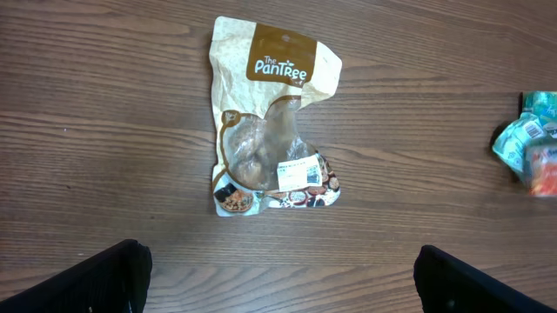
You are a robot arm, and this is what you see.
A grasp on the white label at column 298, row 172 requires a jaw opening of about 31 mm.
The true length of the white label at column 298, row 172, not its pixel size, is 46 mm.
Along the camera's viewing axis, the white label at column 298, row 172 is 306 mm out.
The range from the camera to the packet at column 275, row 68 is 289 mm.
